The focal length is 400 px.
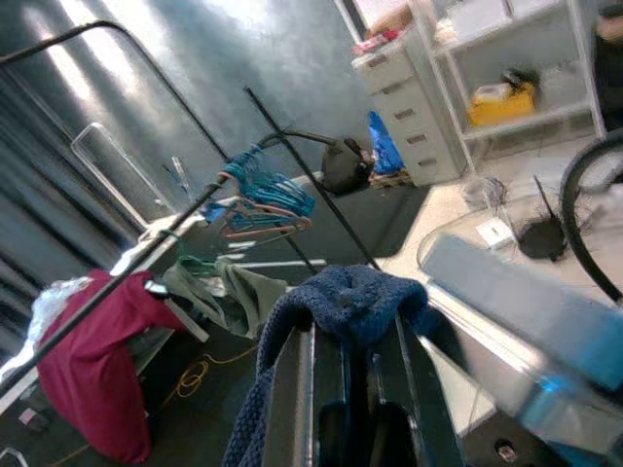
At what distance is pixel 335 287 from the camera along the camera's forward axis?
8.8 cm

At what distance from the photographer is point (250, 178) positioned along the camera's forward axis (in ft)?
3.050

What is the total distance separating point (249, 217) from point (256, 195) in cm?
5.6

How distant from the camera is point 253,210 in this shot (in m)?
0.918

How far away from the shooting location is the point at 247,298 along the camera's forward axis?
880mm

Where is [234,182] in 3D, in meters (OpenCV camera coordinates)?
(-0.185, -0.113, 0.915)

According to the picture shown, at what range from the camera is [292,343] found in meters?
0.079

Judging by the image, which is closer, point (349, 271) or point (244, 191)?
point (349, 271)

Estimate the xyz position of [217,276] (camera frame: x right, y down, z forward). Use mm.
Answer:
(-217, 102, 888)

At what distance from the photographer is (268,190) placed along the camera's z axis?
92.5cm

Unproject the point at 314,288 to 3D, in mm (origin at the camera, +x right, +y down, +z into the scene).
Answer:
(0, 13, 88)

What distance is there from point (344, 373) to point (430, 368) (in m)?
0.017

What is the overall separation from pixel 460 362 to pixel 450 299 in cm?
1.6

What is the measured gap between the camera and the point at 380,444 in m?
0.067

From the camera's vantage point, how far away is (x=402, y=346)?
0.257ft

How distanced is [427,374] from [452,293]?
1.49 inches

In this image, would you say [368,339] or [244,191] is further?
[244,191]

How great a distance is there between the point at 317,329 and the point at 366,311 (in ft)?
0.034

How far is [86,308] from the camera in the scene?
2.675 feet

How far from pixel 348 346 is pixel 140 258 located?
2.923 feet

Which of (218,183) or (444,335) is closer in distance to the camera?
(444,335)
